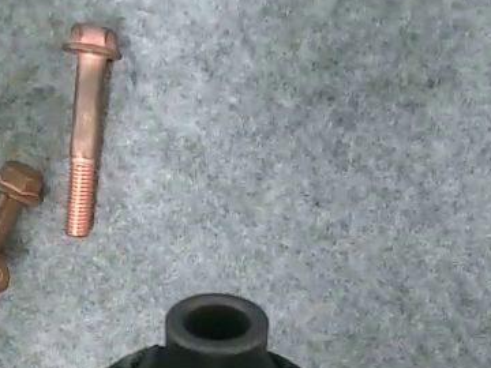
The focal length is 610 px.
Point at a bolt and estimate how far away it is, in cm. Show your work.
Location: (93, 45)
Endpoints: (91, 25), (93, 224)
Size in pixels = √((93 - 91)² + (224 - 25)²) = 199 px
Real size ≈ 7.1 cm
Depth = focal length × real size / size in pixels = 610 × 7.1 / 199 = 21.8 cm
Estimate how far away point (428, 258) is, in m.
0.23
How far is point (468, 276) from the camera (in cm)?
22.4
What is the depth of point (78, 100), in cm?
22.1
